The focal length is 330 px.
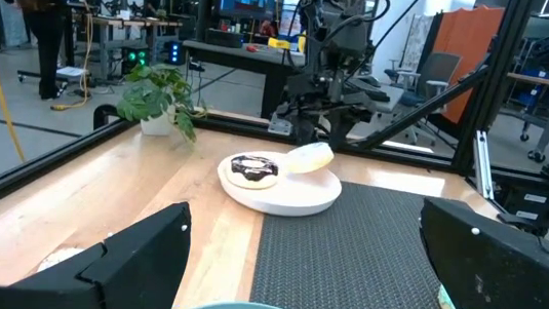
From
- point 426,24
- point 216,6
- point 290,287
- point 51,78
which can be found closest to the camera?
point 290,287

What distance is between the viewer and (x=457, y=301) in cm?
8.8

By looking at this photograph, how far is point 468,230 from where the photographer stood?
0.08 metres

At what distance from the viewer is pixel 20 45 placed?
5.20m

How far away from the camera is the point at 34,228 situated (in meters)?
0.36

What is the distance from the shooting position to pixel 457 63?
3.50 metres

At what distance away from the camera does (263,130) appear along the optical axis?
29.88 inches

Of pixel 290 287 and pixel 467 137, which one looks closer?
pixel 290 287

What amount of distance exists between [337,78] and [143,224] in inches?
19.57

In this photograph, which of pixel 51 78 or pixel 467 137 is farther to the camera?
pixel 51 78

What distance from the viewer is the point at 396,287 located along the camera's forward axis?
36.3 centimetres

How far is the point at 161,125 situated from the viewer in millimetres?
640

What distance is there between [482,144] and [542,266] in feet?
2.48

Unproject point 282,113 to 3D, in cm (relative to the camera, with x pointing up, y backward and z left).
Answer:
(7.6, -61.7, -1.5)

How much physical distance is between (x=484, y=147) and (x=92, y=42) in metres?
4.53

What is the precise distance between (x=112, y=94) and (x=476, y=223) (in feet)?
13.88

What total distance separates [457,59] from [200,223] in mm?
3841

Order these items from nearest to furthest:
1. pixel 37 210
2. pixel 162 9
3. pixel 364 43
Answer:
pixel 37 210, pixel 364 43, pixel 162 9

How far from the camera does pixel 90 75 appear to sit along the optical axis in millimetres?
4005

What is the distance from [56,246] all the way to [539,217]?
844 mm

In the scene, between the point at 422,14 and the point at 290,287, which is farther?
the point at 422,14

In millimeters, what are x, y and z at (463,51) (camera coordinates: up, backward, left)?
(1119, -3589, -2056)

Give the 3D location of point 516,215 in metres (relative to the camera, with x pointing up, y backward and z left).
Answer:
(-0.125, -0.684, -0.500)
